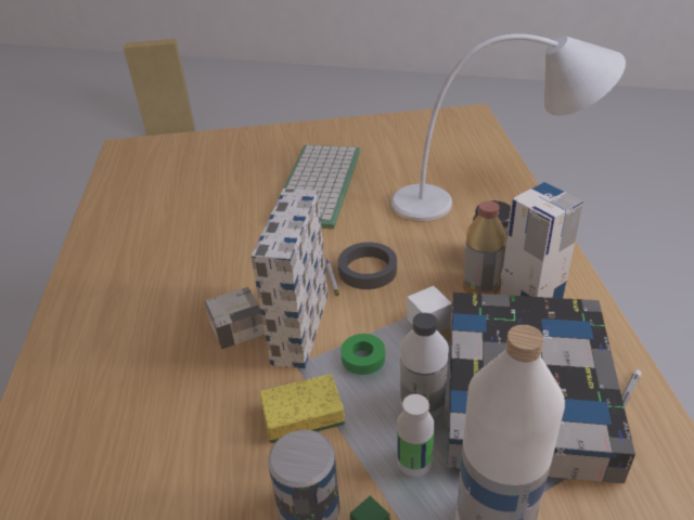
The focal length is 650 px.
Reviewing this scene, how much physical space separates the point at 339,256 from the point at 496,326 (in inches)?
12.66

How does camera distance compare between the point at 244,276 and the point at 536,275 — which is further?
the point at 244,276

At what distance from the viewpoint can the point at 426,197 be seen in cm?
127.1

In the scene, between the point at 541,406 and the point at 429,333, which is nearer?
the point at 541,406

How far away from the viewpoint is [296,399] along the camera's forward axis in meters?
0.873

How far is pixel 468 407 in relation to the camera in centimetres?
61.1

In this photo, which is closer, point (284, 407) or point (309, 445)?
point (309, 445)

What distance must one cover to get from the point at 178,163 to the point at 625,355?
101.0 centimetres

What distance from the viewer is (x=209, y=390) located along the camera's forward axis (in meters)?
0.937

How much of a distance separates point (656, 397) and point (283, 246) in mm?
547

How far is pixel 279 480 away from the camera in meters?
0.694

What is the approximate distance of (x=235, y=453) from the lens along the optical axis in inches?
33.47

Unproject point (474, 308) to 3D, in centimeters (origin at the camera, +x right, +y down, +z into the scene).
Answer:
(18.7, 7.1, 95.5)

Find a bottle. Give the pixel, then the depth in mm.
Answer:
(414, 437), 760 mm

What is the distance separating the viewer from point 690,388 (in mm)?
1764

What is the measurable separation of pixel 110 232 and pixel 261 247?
544 mm

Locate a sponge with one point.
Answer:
(301, 406)

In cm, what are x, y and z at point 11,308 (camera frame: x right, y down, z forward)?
(-112.3, 16.1, 217.2)

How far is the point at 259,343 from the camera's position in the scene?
1005 millimetres

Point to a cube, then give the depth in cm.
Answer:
(431, 304), 98.3 cm
